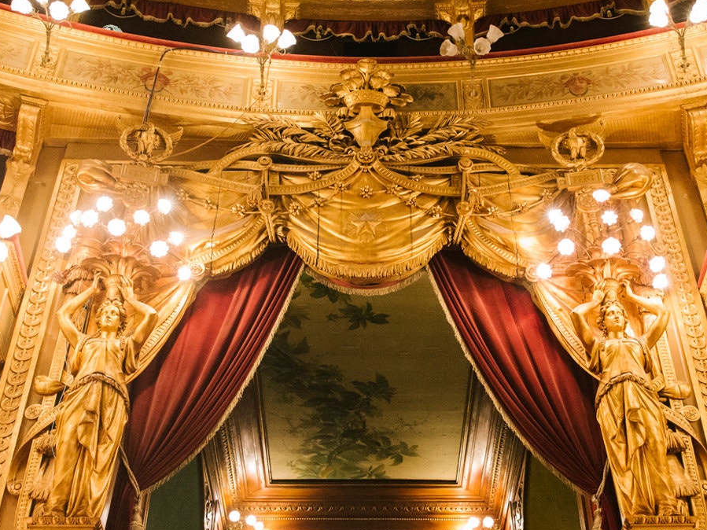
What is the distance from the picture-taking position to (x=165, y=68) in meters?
8.51

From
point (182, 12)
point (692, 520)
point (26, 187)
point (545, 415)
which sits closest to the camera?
point (692, 520)

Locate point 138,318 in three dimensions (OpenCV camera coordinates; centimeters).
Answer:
(-145, 37, 679)

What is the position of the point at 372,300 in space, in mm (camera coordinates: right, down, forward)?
(169, 314, 8597)

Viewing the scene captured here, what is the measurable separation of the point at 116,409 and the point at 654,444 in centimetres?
331

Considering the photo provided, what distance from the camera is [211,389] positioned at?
677 centimetres

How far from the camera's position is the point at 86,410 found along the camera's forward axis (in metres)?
6.09

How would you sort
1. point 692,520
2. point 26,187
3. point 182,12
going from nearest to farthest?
point 692,520, point 26,187, point 182,12

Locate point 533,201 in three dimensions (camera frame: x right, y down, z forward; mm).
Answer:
(1398, -486, 7677)

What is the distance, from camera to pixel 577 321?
22.5ft

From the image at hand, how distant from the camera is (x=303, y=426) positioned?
32.4 feet

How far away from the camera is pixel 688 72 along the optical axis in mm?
8099

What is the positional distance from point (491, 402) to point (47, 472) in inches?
176

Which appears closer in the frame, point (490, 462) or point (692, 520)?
point (692, 520)

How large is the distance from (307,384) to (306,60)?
118 inches

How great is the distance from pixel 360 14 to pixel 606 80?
257 centimetres

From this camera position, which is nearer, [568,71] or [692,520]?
[692,520]

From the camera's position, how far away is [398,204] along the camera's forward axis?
767 centimetres

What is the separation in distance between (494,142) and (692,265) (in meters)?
1.89

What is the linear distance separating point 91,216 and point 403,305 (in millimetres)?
2779

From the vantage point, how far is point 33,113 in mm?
7991

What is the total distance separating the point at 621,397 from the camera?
6.17m
